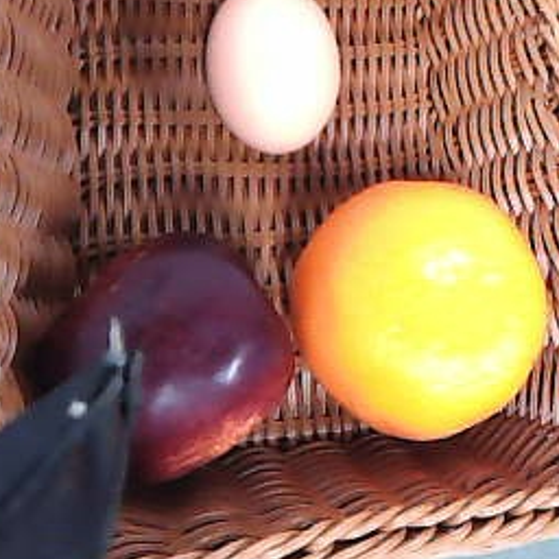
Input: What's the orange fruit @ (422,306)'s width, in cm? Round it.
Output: Probably around 7 centimetres.
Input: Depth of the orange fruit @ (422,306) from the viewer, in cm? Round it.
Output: About 28 centimetres from the camera.
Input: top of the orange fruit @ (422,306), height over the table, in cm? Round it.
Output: Its top is 7 centimetres up.
